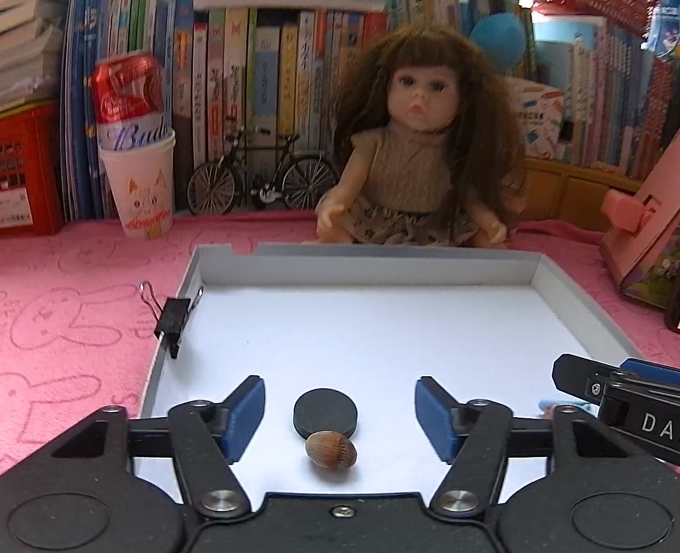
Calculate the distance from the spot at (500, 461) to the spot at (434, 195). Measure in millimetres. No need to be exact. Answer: roughly 334 mm
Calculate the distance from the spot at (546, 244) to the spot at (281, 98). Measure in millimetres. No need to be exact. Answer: roughly 365 mm
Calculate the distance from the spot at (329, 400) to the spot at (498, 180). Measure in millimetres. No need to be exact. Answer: roughly 282 mm
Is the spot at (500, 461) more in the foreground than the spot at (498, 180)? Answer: yes
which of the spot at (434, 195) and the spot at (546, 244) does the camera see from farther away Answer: the spot at (546, 244)
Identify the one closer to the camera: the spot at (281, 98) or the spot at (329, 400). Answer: the spot at (329, 400)
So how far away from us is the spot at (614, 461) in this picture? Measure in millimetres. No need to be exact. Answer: roughly 61 mm
